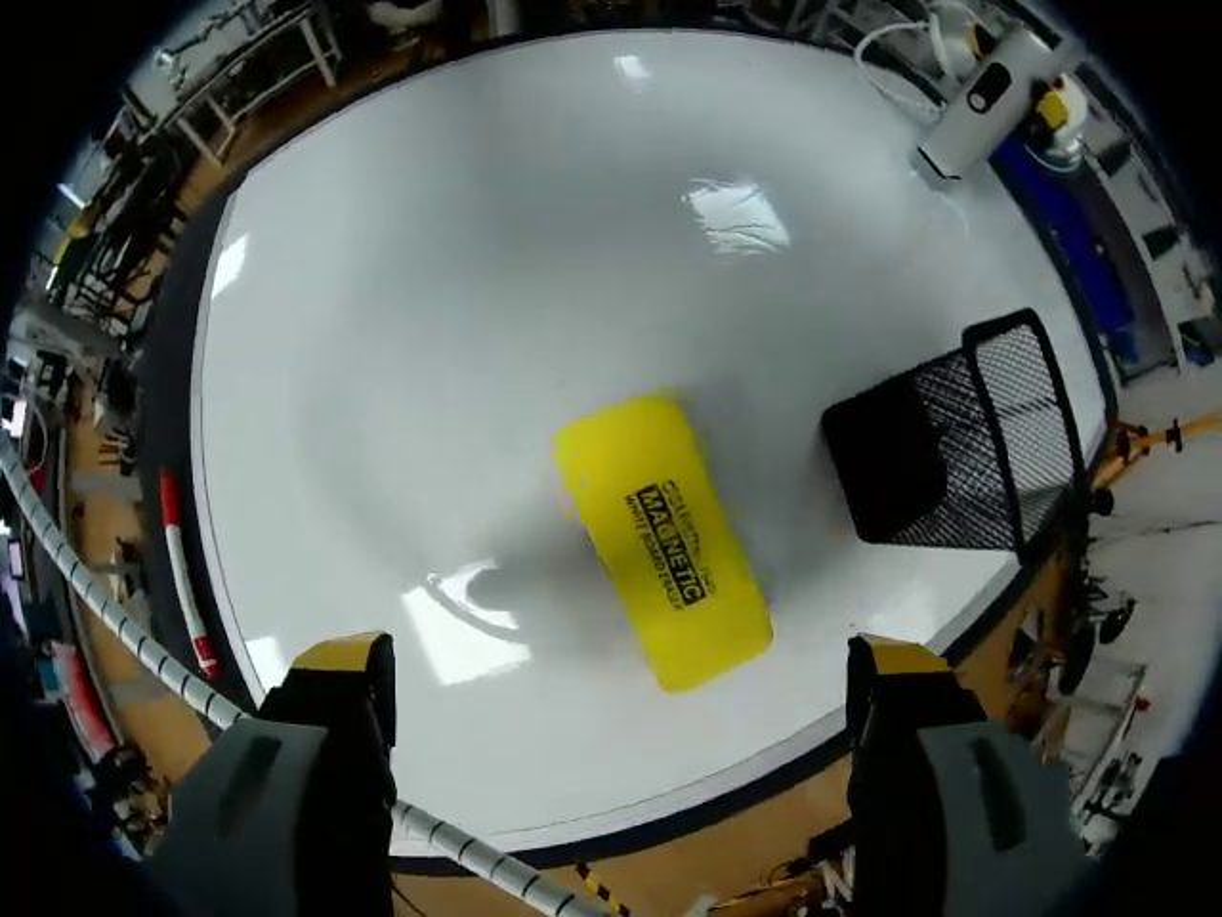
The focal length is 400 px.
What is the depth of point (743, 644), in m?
0.136
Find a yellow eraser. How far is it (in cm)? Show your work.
Position in the image: (638, 486)
Edge pixels: (605, 568), (723, 513)
Apparent span = √((723 - 605)² + (568 - 513)²) = 130 px
Real span ≈ 4.6 cm
Depth = focal length × real span / apparent span = 400 × 4.6 / 130 = 14.2 cm
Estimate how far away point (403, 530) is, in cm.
15.9
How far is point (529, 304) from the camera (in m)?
0.174
